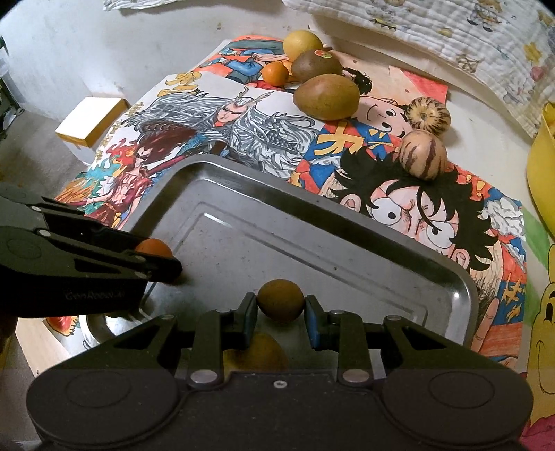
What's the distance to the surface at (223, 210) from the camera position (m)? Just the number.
0.223

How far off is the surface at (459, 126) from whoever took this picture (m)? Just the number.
0.273

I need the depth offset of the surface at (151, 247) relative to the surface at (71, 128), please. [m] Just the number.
-0.532

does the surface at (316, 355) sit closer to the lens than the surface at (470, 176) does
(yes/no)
yes

